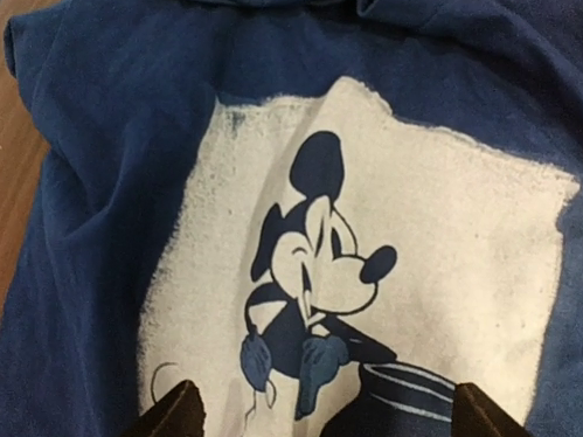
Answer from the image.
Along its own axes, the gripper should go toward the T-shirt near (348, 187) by one centimetre right and three centimetres up.
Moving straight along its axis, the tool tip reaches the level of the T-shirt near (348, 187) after seven centimetres.
